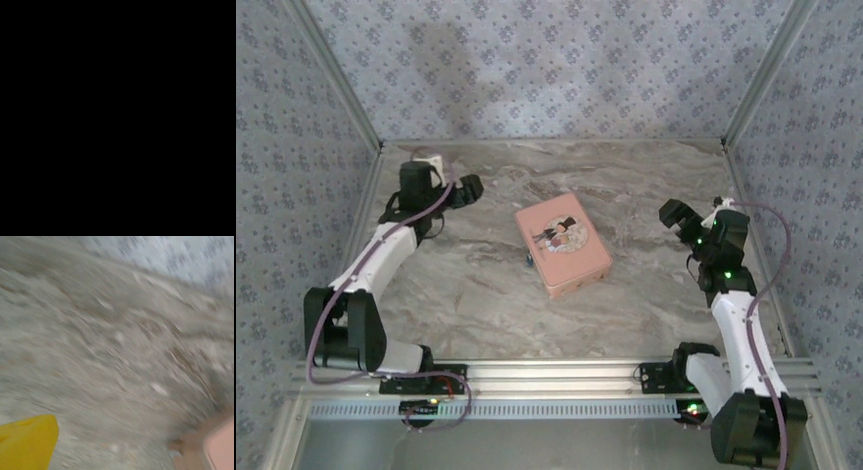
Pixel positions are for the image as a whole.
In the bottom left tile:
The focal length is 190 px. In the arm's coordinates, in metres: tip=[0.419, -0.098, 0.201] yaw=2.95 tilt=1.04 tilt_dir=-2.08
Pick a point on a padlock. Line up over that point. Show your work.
Padlock: at (175, 453)
Going straight down, the gripper lands at: (77, 444)
Offset right in the image ≈ 0.136 m
Offset up in the image ≈ -0.008 m
Image right, in the arm's axes = (cos(yaw), sin(yaw)) = (cos(2.95), sin(2.95)) = (-0.982, 0.190)
Image up, in the arm's axes = (-sin(yaw), cos(yaw)) = (-0.190, -0.982)
Move = offset right × image right + offset up × image up = 0.136 × (-0.982, 0.190) + (-0.008) × (-0.190, -0.982) = (-0.132, 0.034) m
Target = tip + move = (0.419, -0.098) + (-0.132, 0.034) = (0.287, -0.064) m
Length of the move = √((-0.132)² + 0.034²) = 0.136 m
Already lined up (within 0.02 m)? 0.136 ≥ 0.02, so no
